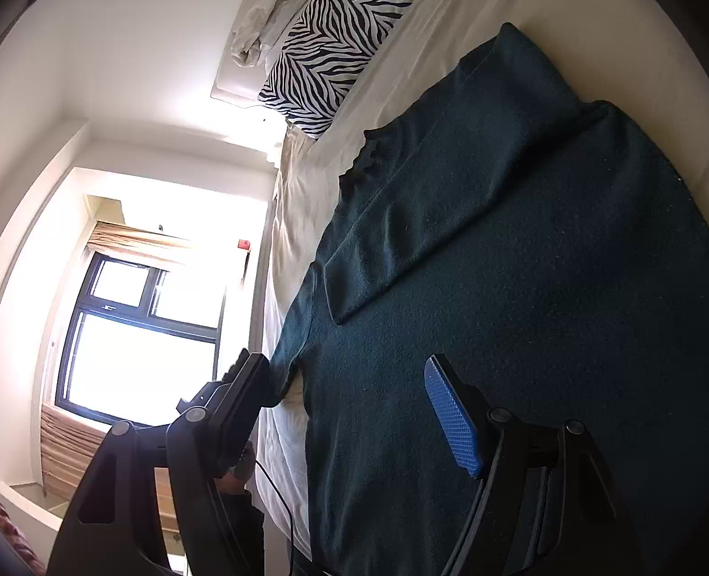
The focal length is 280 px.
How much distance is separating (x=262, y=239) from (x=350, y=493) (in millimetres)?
1731

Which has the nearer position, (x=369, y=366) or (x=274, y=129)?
(x=369, y=366)

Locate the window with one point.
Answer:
(136, 346)

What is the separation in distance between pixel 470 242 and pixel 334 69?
65.2cm

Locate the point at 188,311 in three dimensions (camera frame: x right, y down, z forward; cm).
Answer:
(-147.8, 21.2, 220.1)

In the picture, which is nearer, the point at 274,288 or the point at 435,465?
the point at 435,465

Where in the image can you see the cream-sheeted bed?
(308, 205)

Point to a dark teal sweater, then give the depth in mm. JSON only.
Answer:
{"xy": [513, 311], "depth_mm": 150}

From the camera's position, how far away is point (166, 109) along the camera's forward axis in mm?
1429

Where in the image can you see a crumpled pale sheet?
(253, 33)

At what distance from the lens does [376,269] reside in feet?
0.984

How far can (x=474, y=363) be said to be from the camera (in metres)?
0.169

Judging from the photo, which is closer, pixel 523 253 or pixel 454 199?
pixel 523 253

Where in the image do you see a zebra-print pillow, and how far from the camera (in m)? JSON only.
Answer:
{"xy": [326, 62], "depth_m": 0.546}

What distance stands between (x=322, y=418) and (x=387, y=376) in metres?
0.159

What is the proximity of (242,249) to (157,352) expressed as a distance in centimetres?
122.0

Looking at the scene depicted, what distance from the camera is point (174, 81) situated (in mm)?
1246

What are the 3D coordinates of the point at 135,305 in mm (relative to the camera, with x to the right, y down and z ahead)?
(-1972, 163, 1976)

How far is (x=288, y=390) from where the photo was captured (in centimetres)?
49.9

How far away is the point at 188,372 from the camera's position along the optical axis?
197.9 centimetres

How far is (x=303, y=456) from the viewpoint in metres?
0.385

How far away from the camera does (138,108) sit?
1332mm
